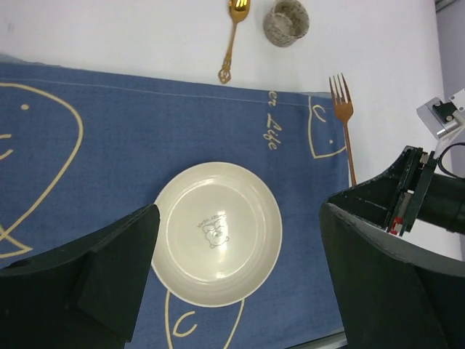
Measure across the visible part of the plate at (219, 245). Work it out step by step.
Actual size ≈ 19.7 cm
Opposite edges: (213, 306), (222, 163)
Apparent size = sqrt((222 - 213)^2 + (306 - 163)^2) = 143 px
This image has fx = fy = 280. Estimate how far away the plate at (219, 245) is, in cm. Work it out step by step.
Distance from the camera = focal length * actual size / apparent size = 280 * 19.7 / 143 = 38.6 cm
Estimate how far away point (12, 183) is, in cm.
32.9
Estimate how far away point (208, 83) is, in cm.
43.7
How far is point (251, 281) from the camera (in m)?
0.415
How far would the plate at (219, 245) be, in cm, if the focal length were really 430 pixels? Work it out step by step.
Distance from the camera = focal length * actual size / apparent size = 430 * 19.7 / 143 = 59.2 cm
